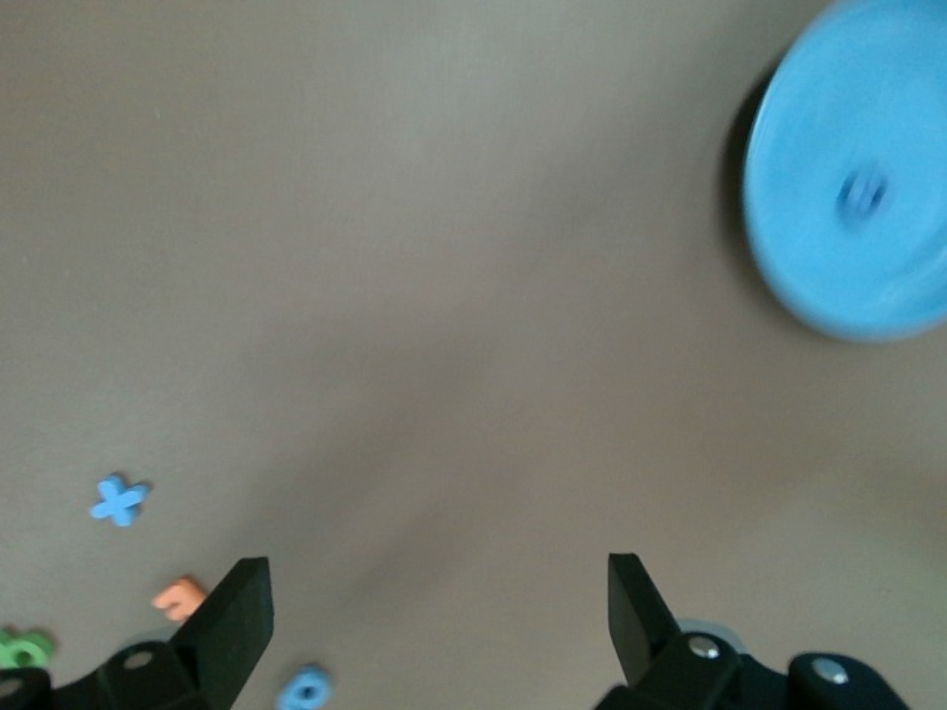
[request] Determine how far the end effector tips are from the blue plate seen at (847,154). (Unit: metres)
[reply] about 0.353 m
